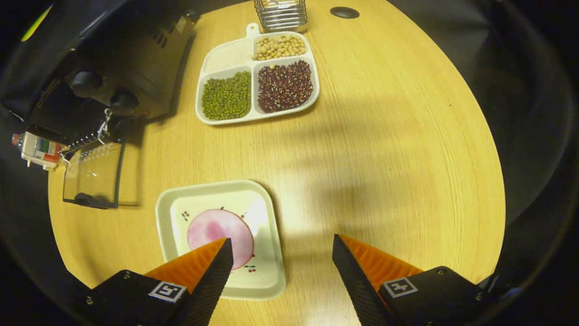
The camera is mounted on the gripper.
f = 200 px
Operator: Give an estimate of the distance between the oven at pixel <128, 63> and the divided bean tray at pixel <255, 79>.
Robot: Just about 6 inches.
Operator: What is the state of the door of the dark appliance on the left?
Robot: Open.
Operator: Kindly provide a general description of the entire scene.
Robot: A gripper with two orange-padded fingers is positioned above a light wooden table with rounded edges. A pale square tray with a round pink item lies close to the gripper, while a white divided tray of beans and a wire basket stand farther away. A dark appliance with knobs occupies the left side of the table.
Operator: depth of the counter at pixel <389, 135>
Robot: Roughly 8 inches.
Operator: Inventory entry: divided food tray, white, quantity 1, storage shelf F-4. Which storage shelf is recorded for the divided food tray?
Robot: The recorded storage shelf is F-4.
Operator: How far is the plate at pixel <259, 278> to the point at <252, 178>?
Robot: Estimated: 5 inches.
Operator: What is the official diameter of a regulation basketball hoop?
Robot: A regulation basketball hoop has an inside diameter of 18 inches, which is approximately 46 centimetres.
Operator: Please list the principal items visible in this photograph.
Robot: The photograph shows a wooden table, a dark appliance with knobs and an open glass door, a divided tray of beans and grains, a pale tray holding a round pink item, a metal wire basket, and two gripper fingers.
